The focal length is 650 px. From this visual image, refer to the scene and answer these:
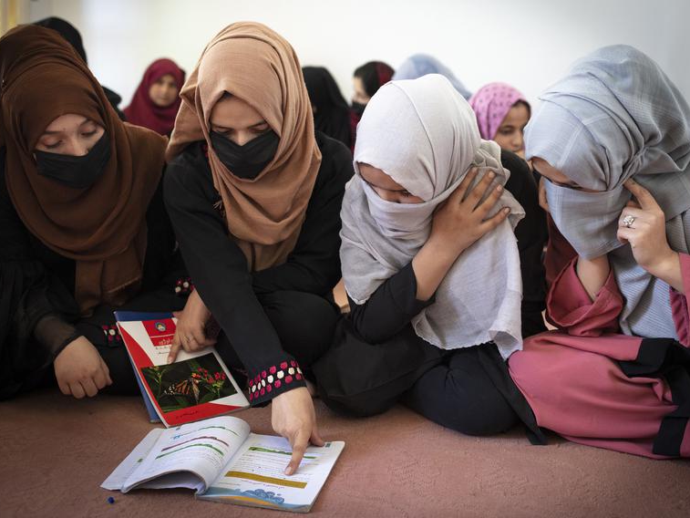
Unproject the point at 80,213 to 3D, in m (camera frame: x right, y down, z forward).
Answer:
(-0.64, -0.11, 1.61)

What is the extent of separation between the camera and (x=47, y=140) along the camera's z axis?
4.95 ft

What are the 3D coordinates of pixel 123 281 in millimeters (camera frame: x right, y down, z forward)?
(-578, 58, 1716)

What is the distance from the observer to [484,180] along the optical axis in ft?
4.59

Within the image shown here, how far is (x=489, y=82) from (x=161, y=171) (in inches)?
109

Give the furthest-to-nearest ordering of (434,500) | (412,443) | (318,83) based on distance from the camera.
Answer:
(318,83), (412,443), (434,500)

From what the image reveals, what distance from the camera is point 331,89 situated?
4.01 meters

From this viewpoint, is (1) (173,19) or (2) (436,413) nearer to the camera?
(2) (436,413)

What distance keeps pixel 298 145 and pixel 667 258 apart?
833 mm

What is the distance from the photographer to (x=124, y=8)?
4325 millimetres

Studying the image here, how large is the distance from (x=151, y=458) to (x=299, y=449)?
11.3 inches

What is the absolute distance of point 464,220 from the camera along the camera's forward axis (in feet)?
4.53

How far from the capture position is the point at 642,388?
1273 mm

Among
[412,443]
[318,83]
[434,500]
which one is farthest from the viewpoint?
[318,83]

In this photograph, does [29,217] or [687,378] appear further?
[29,217]

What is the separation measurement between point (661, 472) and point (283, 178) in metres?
1.00

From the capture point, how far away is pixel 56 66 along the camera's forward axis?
1530 mm

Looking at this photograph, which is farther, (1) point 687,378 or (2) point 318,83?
(2) point 318,83

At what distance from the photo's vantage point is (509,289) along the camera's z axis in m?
1.38

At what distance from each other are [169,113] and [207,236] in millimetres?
2934

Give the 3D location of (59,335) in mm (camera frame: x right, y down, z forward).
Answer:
(-660, 176, 1524)

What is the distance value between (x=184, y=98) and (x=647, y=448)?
1248mm

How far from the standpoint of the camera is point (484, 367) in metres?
1.44
